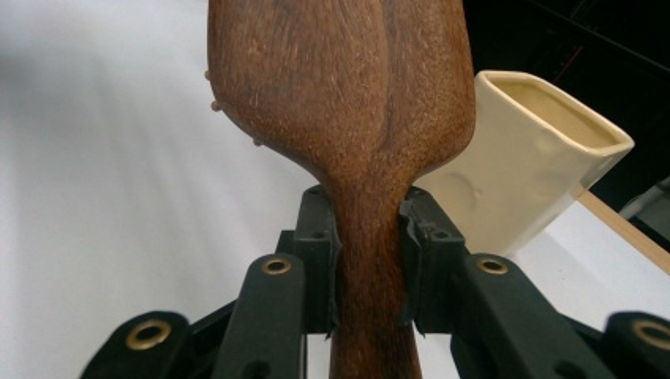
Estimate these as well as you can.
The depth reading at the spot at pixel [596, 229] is 34 cm.
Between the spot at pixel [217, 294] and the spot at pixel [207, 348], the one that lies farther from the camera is the spot at pixel [217, 294].
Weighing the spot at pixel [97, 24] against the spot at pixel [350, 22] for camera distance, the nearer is the spot at pixel [350, 22].
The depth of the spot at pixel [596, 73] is 144 cm.
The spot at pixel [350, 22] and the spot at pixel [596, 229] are 36 cm apart.
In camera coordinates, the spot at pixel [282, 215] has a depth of 22 cm.
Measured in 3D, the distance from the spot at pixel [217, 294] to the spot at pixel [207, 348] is 12 cm.
